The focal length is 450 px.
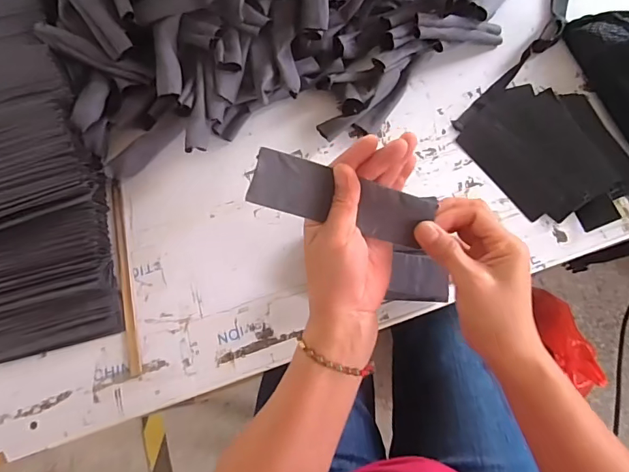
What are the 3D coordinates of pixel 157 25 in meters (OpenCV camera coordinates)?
(-0.202, -0.274, 0.571)

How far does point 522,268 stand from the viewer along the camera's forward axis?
13.27 inches

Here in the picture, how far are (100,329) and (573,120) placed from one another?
646mm

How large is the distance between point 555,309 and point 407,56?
0.74 meters

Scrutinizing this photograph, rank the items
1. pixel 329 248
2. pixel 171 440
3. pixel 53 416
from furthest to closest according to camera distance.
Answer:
pixel 171 440 → pixel 53 416 → pixel 329 248

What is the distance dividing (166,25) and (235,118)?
0.15m

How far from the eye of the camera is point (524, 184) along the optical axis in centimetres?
56.4

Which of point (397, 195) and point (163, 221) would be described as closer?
point (397, 195)

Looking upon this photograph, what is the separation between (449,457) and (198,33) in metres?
0.61

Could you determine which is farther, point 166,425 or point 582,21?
point 166,425

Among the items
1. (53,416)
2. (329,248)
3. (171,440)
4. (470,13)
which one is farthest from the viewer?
(171,440)

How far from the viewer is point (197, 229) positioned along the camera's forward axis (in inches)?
23.13

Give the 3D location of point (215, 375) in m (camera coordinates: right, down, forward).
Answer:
(-0.111, 0.157, 0.537)

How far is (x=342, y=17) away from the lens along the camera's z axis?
61.1 centimetres

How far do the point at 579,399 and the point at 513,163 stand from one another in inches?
12.57

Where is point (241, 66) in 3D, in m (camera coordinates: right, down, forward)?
(-0.094, -0.222, 0.571)

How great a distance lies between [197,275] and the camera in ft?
1.88

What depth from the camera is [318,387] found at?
35.5cm

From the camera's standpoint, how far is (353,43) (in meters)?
0.61

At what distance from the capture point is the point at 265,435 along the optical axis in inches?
14.41

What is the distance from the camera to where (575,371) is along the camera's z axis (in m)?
0.90

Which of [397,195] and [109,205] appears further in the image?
[109,205]

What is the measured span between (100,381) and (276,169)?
36.4cm
